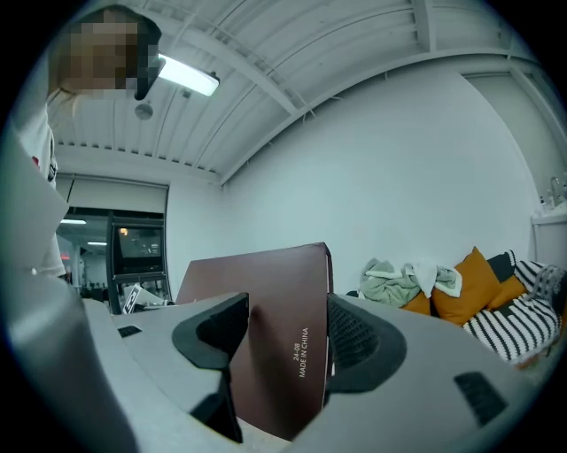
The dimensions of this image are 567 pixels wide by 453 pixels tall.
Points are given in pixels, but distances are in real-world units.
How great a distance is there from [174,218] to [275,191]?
169.3cm

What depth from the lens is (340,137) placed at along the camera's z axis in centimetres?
122.4

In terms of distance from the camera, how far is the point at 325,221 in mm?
1324

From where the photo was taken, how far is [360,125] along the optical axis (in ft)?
3.556

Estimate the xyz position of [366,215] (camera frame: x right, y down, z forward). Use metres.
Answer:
(0.707, -0.119, 1.082)

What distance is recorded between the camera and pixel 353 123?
112.9 centimetres

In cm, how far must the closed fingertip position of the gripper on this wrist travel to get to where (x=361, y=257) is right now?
121.4

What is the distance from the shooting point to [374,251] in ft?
3.355

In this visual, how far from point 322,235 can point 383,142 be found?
1.110 m

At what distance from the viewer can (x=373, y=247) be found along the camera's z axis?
1.031 m

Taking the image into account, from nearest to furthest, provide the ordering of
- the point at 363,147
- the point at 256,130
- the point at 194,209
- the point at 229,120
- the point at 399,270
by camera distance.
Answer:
the point at 399,270 → the point at 363,147 → the point at 229,120 → the point at 256,130 → the point at 194,209

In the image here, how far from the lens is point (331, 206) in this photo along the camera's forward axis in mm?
1288

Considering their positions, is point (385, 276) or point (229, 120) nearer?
point (385, 276)

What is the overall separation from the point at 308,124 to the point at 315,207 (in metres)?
1.143

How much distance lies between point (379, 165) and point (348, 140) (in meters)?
0.441

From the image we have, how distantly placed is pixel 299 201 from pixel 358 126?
3.461 feet

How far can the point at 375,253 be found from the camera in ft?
3.338

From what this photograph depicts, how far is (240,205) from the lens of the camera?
89.75 inches

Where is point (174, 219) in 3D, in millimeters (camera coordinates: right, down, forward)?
(-1804, -145, 1773)

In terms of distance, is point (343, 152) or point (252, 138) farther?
point (252, 138)

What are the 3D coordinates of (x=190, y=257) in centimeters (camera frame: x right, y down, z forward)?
(-151.6, 46.1, 183.3)

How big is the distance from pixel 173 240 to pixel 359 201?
8.273 ft

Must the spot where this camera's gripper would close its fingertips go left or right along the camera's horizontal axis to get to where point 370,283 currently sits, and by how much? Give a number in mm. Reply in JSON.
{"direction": "right", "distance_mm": 622}

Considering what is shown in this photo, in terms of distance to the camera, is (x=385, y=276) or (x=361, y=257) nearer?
(x=385, y=276)

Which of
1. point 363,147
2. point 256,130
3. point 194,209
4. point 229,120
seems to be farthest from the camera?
point 194,209

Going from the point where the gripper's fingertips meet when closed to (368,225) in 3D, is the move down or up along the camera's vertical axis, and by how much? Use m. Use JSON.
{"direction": "up", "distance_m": 0.086}

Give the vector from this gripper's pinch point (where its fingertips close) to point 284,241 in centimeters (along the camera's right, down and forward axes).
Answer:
(-1.4, 9.8, 153.0)
